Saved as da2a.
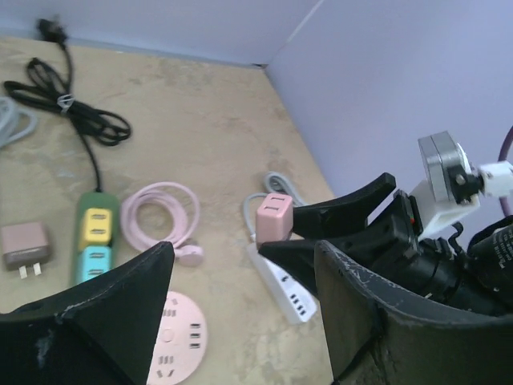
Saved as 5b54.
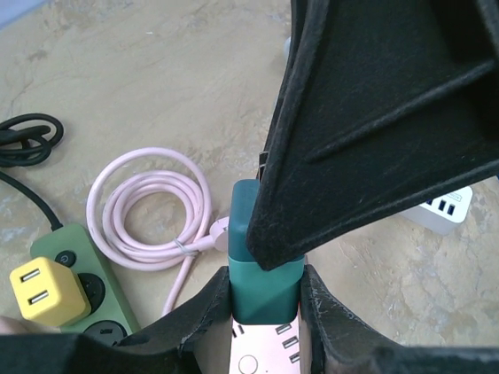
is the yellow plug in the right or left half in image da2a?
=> Left
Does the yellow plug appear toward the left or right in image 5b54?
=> Left
